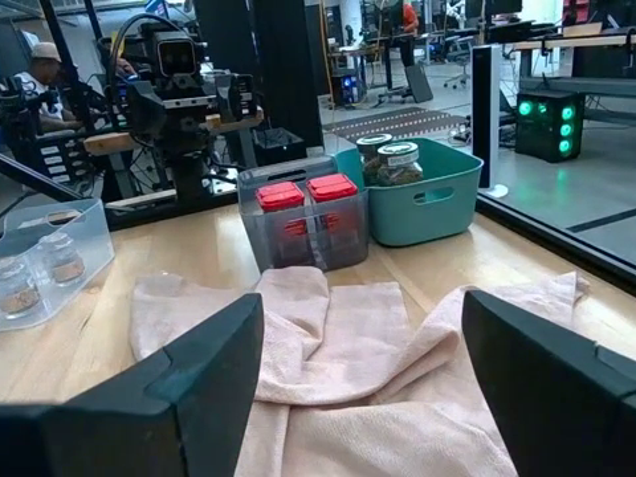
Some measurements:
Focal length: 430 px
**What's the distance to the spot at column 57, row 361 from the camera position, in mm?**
404 millimeters

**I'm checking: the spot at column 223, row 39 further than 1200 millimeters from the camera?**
Yep

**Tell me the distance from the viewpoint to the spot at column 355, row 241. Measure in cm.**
48.9 centimeters

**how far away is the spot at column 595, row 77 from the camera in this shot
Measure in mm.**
3489 millimeters

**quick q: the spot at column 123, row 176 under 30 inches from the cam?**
Nope

